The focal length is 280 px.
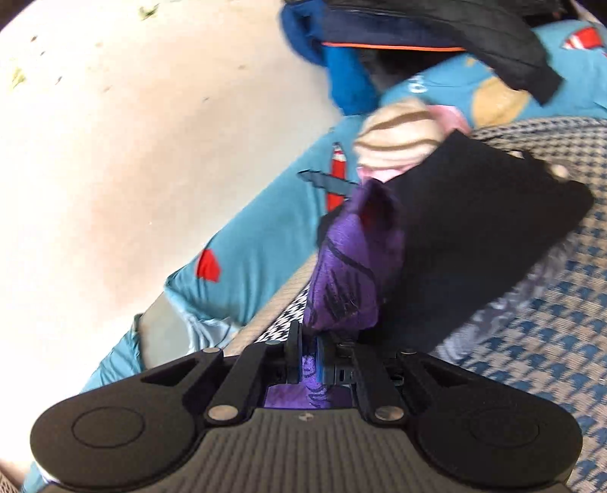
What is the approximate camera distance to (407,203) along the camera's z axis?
0.267 m

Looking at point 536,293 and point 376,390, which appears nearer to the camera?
point 376,390

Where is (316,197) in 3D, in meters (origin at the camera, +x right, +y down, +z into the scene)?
(0.024, -0.130, 0.558)

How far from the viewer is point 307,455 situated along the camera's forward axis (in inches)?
1.76

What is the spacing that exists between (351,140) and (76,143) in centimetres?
62.7

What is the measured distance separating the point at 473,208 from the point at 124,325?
657 millimetres

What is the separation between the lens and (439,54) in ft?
1.325

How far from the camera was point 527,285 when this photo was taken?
0.543 ft

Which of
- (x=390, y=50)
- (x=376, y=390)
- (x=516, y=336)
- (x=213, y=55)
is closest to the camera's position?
(x=376, y=390)

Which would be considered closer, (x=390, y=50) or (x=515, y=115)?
(x=515, y=115)

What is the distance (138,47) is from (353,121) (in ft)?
1.871

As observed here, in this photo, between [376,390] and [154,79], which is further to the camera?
[154,79]

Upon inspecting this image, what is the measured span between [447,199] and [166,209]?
0.527 m

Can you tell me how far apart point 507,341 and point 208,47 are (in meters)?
0.795

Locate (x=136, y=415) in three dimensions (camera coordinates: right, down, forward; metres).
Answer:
(-0.038, 0.035, 0.049)

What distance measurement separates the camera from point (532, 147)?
0.301m

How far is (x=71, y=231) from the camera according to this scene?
456mm

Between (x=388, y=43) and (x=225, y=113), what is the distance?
38.4 centimetres

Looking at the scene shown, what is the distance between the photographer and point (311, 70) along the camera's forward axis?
0.630 meters

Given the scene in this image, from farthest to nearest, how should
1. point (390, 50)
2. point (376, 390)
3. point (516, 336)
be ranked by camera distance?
1. point (390, 50)
2. point (516, 336)
3. point (376, 390)

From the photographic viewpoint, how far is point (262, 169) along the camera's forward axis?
24.11 inches

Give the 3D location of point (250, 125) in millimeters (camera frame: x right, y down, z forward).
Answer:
(-125, -316, 590)

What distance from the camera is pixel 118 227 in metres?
0.504
